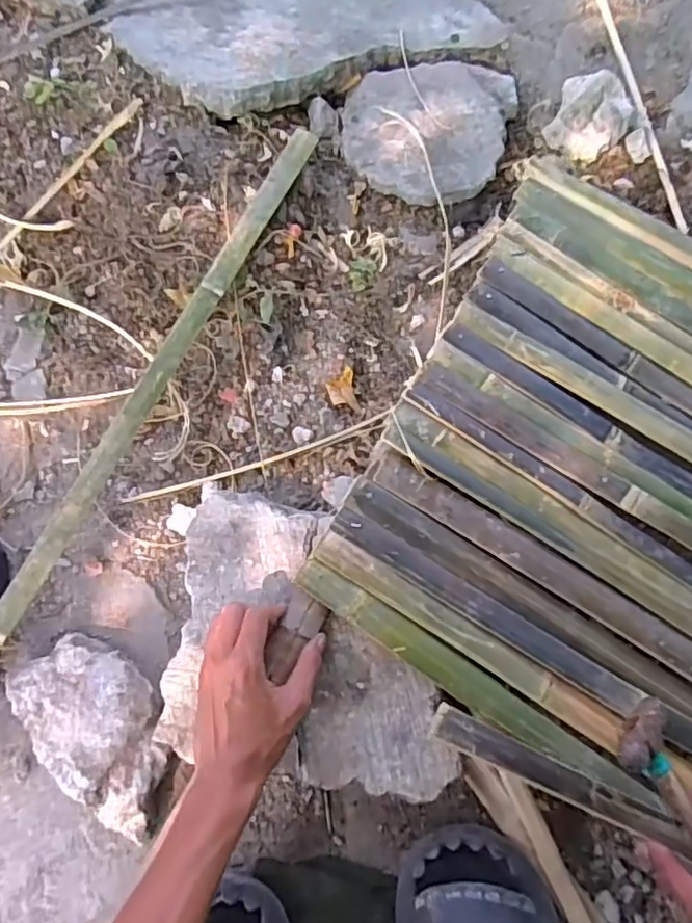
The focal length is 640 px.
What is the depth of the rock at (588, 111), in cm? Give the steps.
Edge pixels: (614, 73), (568, 157)
True size ≈ 11.7 cm
Size in pixels = sqrt((614 - 568)^2 + (157 - 73)^2) = 96 px
Distance = focal length * true size / size in pixels = 640 * 11.7 / 96 = 78.0 cm
